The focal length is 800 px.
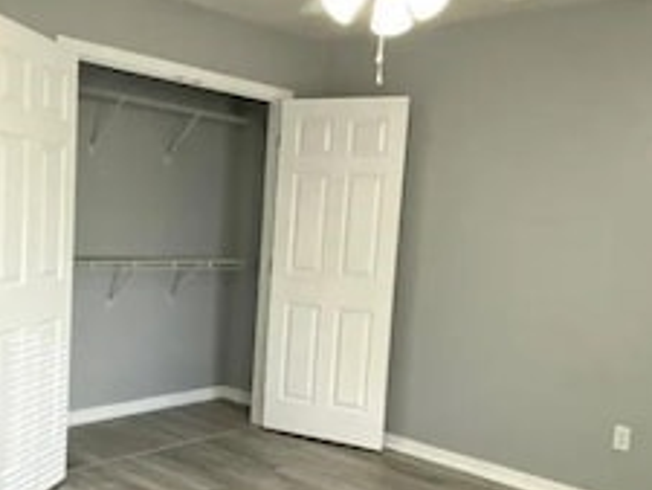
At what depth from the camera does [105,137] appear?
4.85 meters

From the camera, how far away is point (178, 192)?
17.4ft

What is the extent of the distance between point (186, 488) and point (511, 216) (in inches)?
86.1

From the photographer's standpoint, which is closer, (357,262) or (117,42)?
(117,42)

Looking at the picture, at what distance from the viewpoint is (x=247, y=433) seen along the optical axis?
4823 millimetres

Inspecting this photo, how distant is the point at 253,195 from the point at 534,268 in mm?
2189

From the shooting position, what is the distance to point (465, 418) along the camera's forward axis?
444 centimetres

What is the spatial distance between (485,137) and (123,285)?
7.76 ft

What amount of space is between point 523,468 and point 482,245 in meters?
1.19

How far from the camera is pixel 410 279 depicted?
4.69m

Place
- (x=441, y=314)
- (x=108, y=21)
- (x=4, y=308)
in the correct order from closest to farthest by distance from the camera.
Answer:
(x=4, y=308) → (x=108, y=21) → (x=441, y=314)

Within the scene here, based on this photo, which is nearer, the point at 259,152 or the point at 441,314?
the point at 441,314

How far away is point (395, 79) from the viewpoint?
482 centimetres

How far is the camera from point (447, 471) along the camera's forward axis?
440 cm

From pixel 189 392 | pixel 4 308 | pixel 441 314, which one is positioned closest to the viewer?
pixel 4 308

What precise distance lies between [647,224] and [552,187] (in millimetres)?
500

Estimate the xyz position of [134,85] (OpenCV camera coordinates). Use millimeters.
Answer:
(-1210, -978, 4942)

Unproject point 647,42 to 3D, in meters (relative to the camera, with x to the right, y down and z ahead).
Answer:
(1.44, -0.91, 3.97)

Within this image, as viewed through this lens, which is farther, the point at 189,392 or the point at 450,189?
the point at 189,392

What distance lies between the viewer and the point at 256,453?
4.42 meters

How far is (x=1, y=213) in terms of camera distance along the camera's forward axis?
3.03 metres

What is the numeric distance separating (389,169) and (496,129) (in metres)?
0.60

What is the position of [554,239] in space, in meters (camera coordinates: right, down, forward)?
(1.12, -0.01, 4.21)
